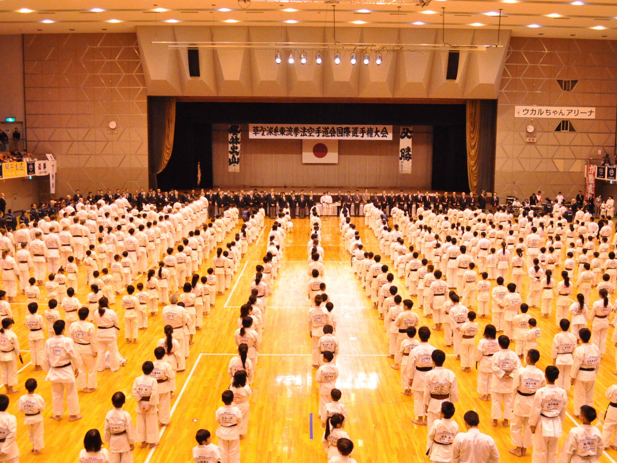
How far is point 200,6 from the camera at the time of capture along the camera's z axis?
2545 centimetres

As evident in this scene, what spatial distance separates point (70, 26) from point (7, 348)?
24.9 meters

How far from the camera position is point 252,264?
20.2 metres

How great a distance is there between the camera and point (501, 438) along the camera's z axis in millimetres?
8708

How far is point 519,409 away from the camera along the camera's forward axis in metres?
7.95

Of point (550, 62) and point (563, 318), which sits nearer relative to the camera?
point (563, 318)

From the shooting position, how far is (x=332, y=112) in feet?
115

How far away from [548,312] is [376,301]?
4.33 metres

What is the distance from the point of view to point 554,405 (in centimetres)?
739

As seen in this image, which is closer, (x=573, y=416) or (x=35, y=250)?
(x=573, y=416)

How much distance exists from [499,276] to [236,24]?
20860 mm

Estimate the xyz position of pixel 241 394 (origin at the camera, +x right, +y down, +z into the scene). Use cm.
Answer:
(-92, 223, 800)

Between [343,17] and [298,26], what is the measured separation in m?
3.61

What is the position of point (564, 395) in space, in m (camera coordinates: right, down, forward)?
(3.25, 2.09, 7.43)

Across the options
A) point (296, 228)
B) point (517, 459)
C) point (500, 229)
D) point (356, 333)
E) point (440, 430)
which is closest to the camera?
point (440, 430)

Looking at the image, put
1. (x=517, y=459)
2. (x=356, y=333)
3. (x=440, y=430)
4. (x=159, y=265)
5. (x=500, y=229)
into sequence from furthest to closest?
1. (x=500, y=229)
2. (x=159, y=265)
3. (x=356, y=333)
4. (x=517, y=459)
5. (x=440, y=430)

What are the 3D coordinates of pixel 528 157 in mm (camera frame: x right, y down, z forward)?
(12633, -4229, 33320)

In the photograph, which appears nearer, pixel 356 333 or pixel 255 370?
pixel 255 370

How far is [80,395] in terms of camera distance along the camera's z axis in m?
10.1

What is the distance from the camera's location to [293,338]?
13114 millimetres

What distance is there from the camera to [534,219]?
22.8 meters

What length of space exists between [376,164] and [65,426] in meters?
33.1

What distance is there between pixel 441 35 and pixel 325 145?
11.5 m
